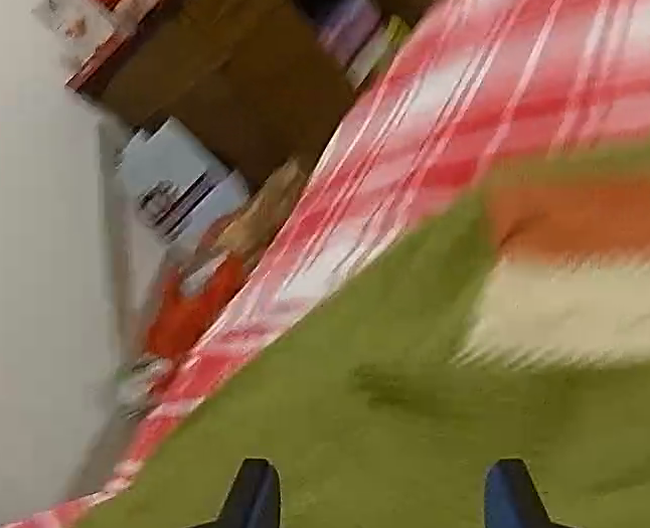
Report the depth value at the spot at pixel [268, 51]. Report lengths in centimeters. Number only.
149.9

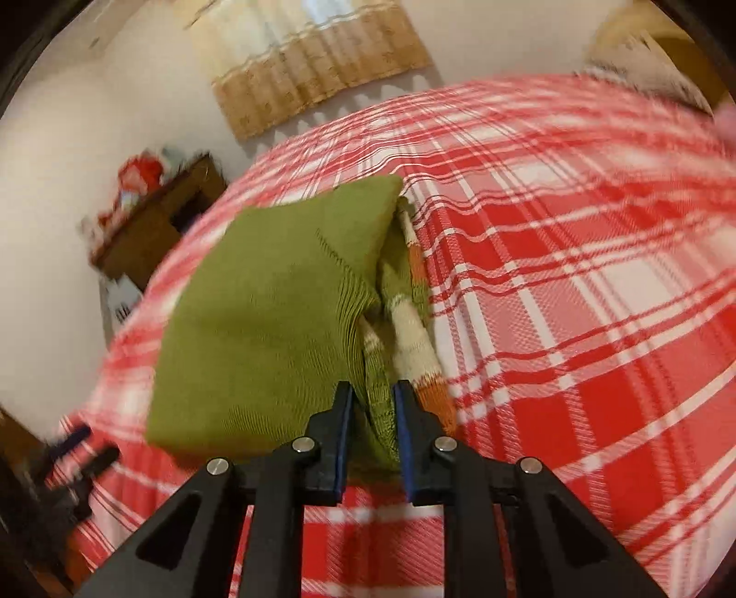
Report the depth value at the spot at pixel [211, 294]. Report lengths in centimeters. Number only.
18.1

